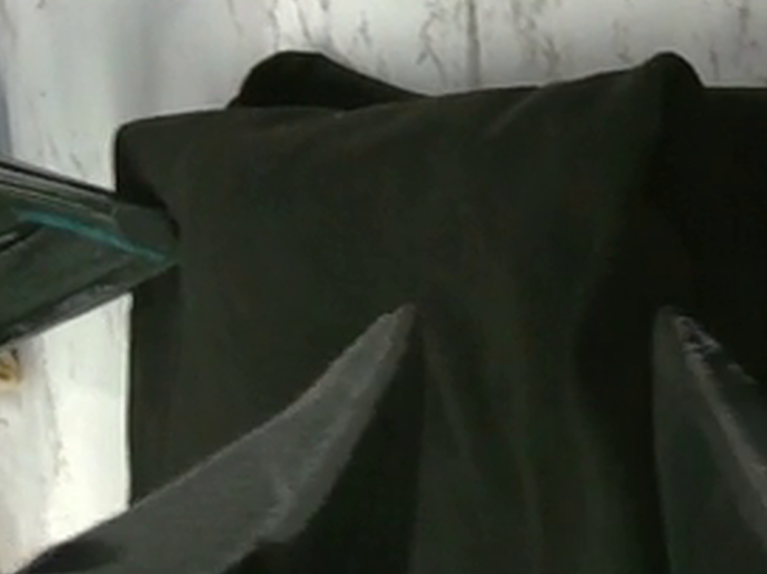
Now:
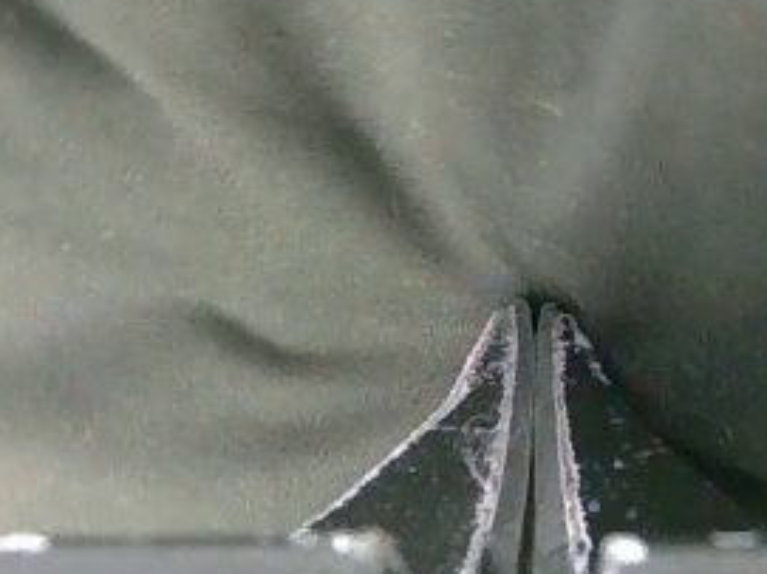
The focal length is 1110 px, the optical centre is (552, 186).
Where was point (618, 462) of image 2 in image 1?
on the gripper
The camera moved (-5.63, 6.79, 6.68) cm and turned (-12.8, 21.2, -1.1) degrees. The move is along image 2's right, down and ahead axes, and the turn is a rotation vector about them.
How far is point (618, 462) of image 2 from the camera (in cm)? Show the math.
In image 1: it moves with the camera, so can't triangulate
Depth by eye ≈ 9.3 cm
